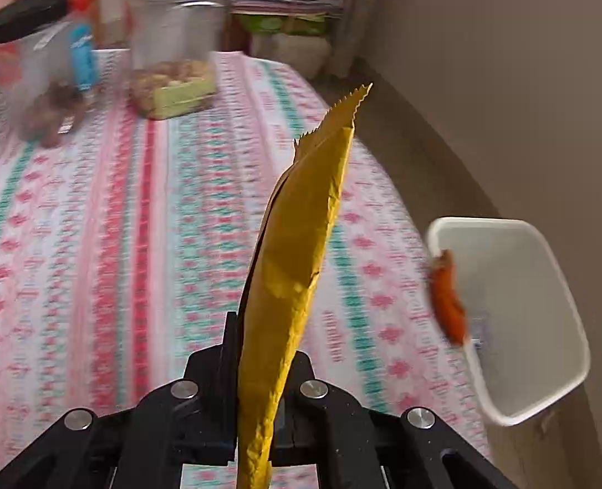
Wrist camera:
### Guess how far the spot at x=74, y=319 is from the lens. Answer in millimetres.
203

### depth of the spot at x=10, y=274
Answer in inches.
8

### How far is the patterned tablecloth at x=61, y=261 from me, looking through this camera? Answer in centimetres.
22

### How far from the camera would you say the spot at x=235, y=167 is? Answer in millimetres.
324

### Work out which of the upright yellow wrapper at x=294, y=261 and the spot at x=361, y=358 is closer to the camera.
upright yellow wrapper at x=294, y=261

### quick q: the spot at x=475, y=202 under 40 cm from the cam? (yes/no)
No.

